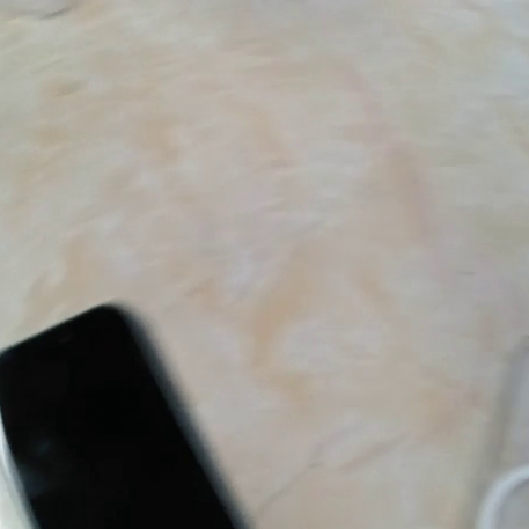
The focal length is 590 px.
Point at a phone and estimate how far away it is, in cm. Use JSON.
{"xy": [111, 474], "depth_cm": 21.0}
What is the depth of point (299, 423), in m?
0.226
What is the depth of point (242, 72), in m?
0.319
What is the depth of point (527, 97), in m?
0.315
